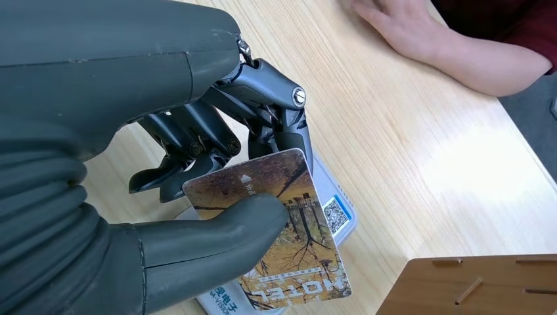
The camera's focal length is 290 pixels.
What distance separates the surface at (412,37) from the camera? The depth is 314 mm.
